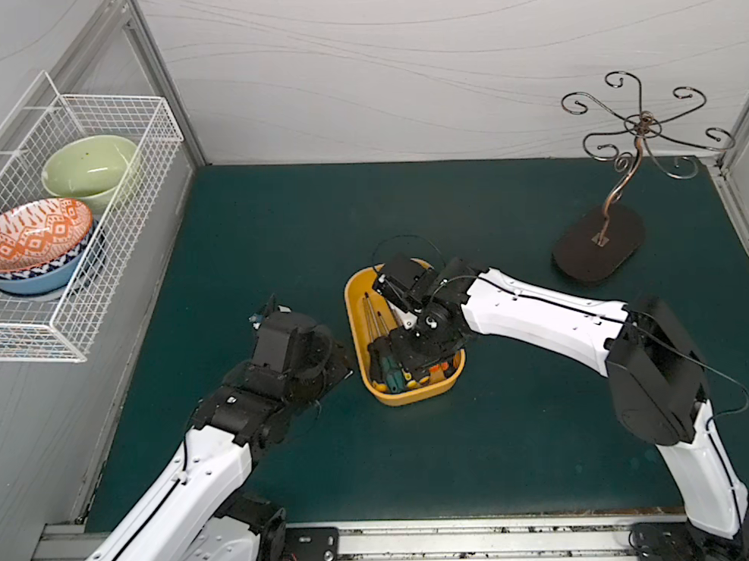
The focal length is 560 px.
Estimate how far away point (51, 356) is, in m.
0.60
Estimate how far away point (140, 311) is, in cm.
103.7
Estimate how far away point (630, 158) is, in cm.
92.2
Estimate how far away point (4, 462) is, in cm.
69.8
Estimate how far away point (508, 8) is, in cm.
99.3
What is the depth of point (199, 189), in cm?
121.2
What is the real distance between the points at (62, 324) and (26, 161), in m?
0.27
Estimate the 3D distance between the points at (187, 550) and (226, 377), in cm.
17.7
